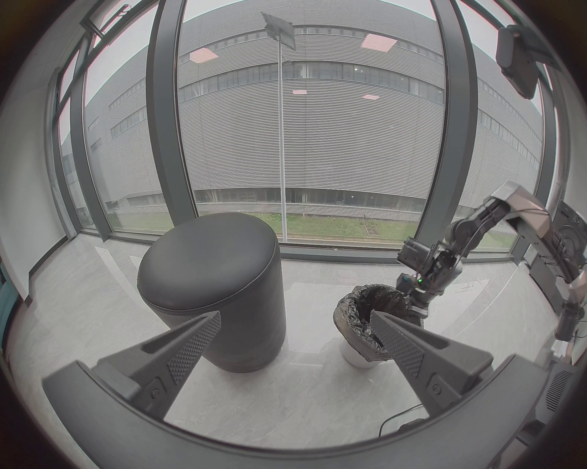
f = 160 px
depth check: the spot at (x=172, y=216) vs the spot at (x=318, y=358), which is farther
The spot at (x=172, y=216)
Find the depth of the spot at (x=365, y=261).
About 90.3 cm
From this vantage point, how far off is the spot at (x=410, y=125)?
About 55.6 cm
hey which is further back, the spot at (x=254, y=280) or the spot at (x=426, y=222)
The spot at (x=426, y=222)
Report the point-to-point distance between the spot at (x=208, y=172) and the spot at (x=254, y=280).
About 80.6 cm
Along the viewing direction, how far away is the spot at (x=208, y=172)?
About 79.7 cm
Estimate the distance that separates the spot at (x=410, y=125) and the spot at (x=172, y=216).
About 135.5 cm
